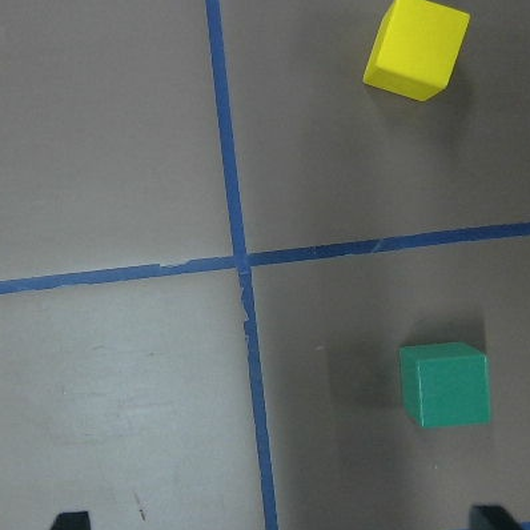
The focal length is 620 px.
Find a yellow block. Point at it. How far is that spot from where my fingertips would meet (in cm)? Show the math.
Where the fingertips would meet: pixel (275, 522), depth ≈ 16.0 cm
Yellow block: pixel (420, 35), depth ≈ 39.9 cm
Forward = object depth - fingertip depth = 39.9 - 16.0 = 23.9 cm
Right of the fingertips ≈ 11.2 cm
Down from the fingertips ≈ -22.9 cm
Total distance = √(forward² + right² + down²) = √(23.9² + 11.2² + (-22.9)²) = 34.9 cm
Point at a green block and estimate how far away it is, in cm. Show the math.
Position in the image: (444, 377)
Edges: (402, 388), (488, 381)
Apparent size = √((488 - 402)² + (388 - 381)²) = 86 px
Physical size ≈ 6.1 cm
Depth = focal length × physical size / apparent size = 620 × 6.1 / 86 = 44.0 cm
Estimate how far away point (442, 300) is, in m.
0.47
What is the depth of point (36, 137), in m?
0.46
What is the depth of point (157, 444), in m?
0.49
